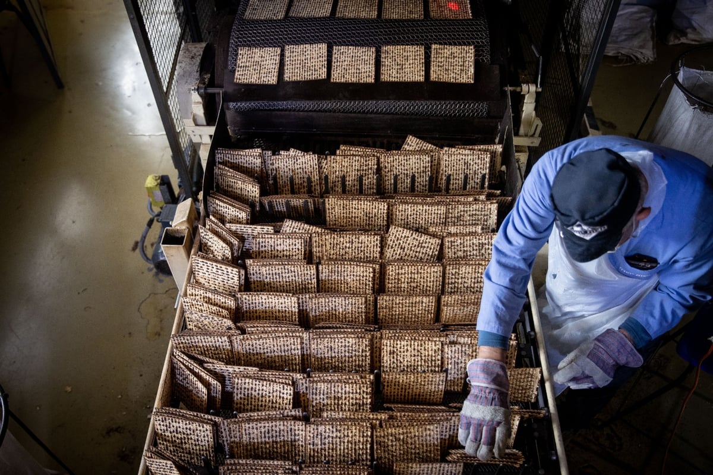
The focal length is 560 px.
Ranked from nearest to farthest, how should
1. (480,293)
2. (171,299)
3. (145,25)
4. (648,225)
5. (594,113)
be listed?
(648,225) < (480,293) < (145,25) < (171,299) < (594,113)

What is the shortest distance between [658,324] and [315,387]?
4.82ft

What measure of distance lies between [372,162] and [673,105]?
1.94 metres

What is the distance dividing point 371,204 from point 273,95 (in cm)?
99

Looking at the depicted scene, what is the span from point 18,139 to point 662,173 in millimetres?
5652

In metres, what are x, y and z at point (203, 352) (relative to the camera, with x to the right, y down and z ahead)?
(-0.69, 0.52, 2.53)

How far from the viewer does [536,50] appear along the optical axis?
3906 mm

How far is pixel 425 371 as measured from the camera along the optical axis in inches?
97.0

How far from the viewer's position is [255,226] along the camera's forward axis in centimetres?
288

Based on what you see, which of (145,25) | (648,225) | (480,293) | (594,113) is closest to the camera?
(648,225)

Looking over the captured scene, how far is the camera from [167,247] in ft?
9.82

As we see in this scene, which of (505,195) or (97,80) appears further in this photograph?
(97,80)

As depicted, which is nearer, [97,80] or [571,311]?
[571,311]

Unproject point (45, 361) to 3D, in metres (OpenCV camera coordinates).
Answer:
(-2.18, 0.87, 3.93)

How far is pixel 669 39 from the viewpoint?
614cm

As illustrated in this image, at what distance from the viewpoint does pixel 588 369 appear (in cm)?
242

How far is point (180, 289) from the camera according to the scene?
3461 millimetres

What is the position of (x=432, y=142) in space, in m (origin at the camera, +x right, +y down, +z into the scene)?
(0.47, -0.59, 3.51)

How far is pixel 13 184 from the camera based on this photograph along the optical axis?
5.09 meters

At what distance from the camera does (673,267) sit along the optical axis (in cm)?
227

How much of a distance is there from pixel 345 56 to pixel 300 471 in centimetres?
235

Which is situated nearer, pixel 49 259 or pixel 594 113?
pixel 49 259

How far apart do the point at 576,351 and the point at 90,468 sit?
9.58 ft
